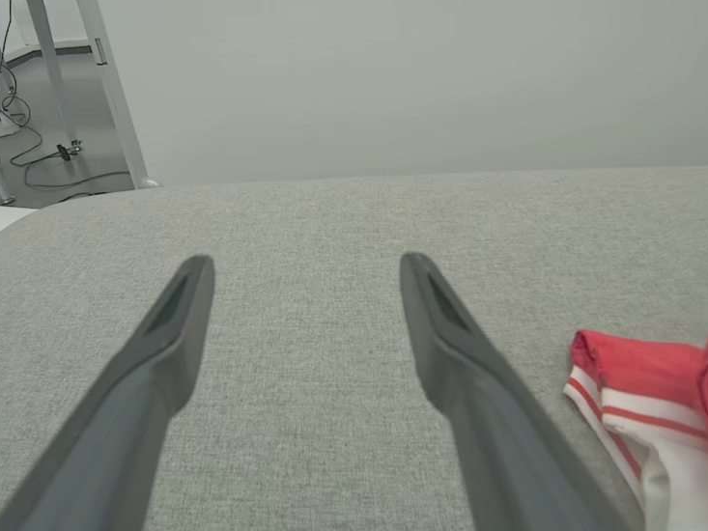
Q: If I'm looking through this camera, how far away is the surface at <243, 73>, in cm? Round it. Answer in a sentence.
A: Looking through the camera, the surface at <243, 73> is about 60 centimetres away.
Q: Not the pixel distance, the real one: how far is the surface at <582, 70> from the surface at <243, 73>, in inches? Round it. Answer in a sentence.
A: The real-world distance between the surface at <582, 70> and the surface at <243, 73> is approximately 16 inches.
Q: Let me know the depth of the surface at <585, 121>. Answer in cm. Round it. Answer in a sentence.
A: The distance from the camera to the surface at <585, 121> is 63 centimetres.
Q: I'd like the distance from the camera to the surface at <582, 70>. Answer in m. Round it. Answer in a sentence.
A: The estimated depth of the surface at <582, 70> from the camera is 0.59 metres.
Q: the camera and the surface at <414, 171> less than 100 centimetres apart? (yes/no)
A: Yes.
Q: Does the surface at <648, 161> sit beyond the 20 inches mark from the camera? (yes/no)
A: Yes.
